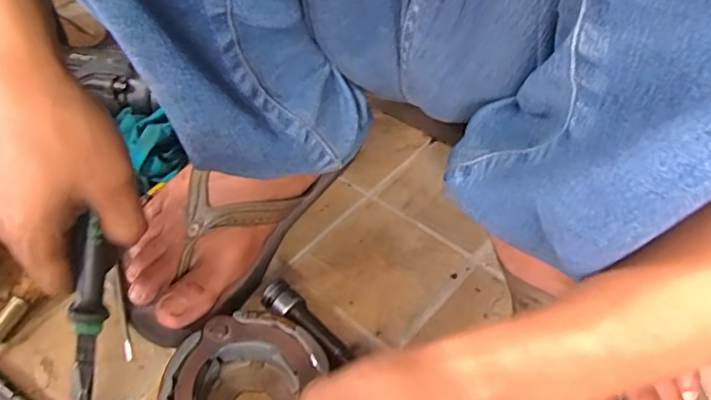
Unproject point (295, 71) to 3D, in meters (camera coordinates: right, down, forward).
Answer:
(-0.040, -0.083, 0.350)

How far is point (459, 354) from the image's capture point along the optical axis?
0.785 ft

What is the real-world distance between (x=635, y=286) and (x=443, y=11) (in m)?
0.17

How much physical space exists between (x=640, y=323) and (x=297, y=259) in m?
0.25

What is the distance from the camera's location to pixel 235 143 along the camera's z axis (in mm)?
286

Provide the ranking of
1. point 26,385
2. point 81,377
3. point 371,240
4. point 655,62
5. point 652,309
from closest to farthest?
1. point 655,62
2. point 652,309
3. point 81,377
4. point 26,385
5. point 371,240

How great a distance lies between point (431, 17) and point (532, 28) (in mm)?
71

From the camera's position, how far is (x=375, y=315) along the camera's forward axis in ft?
1.25

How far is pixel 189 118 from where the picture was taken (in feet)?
0.85

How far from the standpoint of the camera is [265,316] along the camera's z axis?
33.5 centimetres

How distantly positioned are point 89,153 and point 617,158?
23.0 cm

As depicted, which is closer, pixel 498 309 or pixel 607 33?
pixel 607 33

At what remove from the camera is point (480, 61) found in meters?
0.31

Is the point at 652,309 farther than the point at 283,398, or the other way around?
the point at 283,398

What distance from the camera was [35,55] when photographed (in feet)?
0.81

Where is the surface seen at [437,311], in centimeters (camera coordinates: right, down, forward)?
(5.6, 7.9, 38.4)

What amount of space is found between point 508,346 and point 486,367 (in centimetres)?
1.3

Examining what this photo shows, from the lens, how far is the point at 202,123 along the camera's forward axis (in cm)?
26.4

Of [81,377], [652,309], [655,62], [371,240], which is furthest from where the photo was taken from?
[371,240]

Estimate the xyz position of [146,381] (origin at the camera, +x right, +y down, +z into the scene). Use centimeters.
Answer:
(-13.9, 12.1, 34.2)

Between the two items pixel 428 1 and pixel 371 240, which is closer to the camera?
pixel 428 1

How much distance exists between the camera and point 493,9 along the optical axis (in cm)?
26.7

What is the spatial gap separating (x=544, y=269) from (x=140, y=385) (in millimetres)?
270
